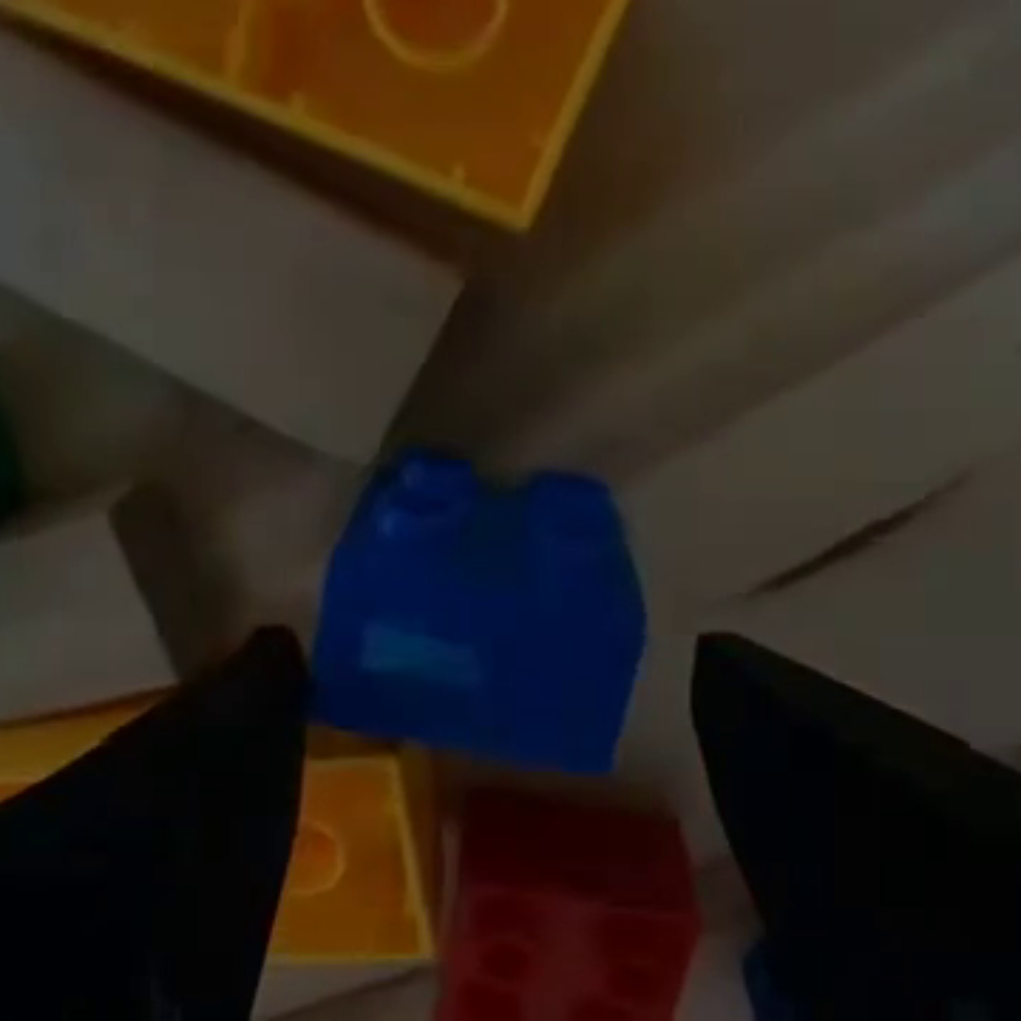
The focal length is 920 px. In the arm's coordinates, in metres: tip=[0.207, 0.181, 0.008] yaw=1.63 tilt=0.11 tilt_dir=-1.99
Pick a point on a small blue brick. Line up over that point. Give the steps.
Small blue brick: at (477, 608)
Spot straight below the gripper: (516, 678)
Gap right in the picture ≈ -0.004 m
Gap up in the picture ≈ 0.016 m
Picture right, in the arm's axes = (cos(yaw), sin(yaw)) = (cos(1.63), sin(1.63)) = (-0.059, 0.998)
Picture up, in the arm's axes = (-sin(yaw), cos(yaw)) = (-0.998, -0.059)
Move = gap right · picture right + gap up · picture up = -0.004 · (-0.059, 0.998) + 0.016 · (-0.998, -0.059) = (-0.016, -0.005) m
Goal = tip + move = (0.207, 0.181) + (-0.016, -0.005) = (0.191, 0.176) m
Length of the move = √((-0.016)² + (-0.005)²) = 0.017 m
Lined up before moving (within 0.02 m)? 0.017 < 0.02, so yes
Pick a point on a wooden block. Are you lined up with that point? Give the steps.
Wooden block: at (86, 256)
Spot straight below the gripper: (516, 678)
Gap right in the picture ≈ -0.047 m
Gap up in the picture ≈ 0.049 m
Picture right, in the arm's axes = (cos(yaw), sin(yaw)) = (cos(1.63), sin(1.63)) = (-0.059, 0.998)
Picture up, in the arm's axes = (-sin(yaw), cos(yaw)) = (-0.998, -0.059)
Move = gap right · picture right + gap up · picture up = -0.047 · (-0.059, 0.998) + 0.049 · (-0.998, -0.059) = (-0.046, -0.050) m
Goal = tip + move = (0.207, 0.181) + (-0.046, -0.050) = (0.161, 0.131) m
Length of the move = √((-0.046)² + (-0.050)²) = 0.068 m
Lined up (within 0.02 m)? 0.068 ≥ 0.02, so no
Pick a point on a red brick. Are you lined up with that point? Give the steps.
Red brick: at (554, 894)
Spot straight below the gripper: (516, 678)
Gap right in the picture ≈ 0.005 m
Gap up in the picture ≈ -0.030 m
Picture right, in the arm's axes = (cos(yaw), sin(yaw)) = (cos(1.63), sin(1.63)) = (-0.059, 0.998)
Picture up, in the arm's axes = (-sin(yaw), cos(yaw)) = (-0.998, -0.059)
Move = gap right · picture right + gap up · picture up = 0.005 · (-0.059, 0.998) + (-0.030) · (-0.998, -0.059) = (0.030, 0.007) m
Goal = tip + move = (0.207, 0.181) + (0.030, 0.007) = (0.237, 0.188) m
Length of the move = √(0.030² + 0.007²) = 0.031 m
Lined up (within 0.02 m)? 0.031 ≥ 0.02, so no
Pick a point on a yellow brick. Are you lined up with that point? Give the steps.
Yellow brick: at (341, 69)
Spot straight below the gripper: (516, 678)
Gap right in the picture ≈ -0.017 m
Gap up in the picture ≈ 0.065 m
Picture right, in the arm's axes = (cos(yaw), sin(yaw)) = (cos(1.63), sin(1.63)) = (-0.059, 0.998)
Picture up, in the arm's axes = (-sin(yaw), cos(yaw)) = (-0.998, -0.059)
Move = gap right · picture right + gap up · picture up = -0.017 · (-0.059, 0.998) + 0.065 · (-0.998, -0.059) = (-0.064, -0.021) m
Goal = tip + move = (0.207, 0.181) + (-0.064, -0.021) = (0.143, 0.160) m
Length of the move = √((-0.064)² + (-0.021)²) = 0.067 m
Lined up (within 0.02 m)? 0.067 ≥ 0.02, so no
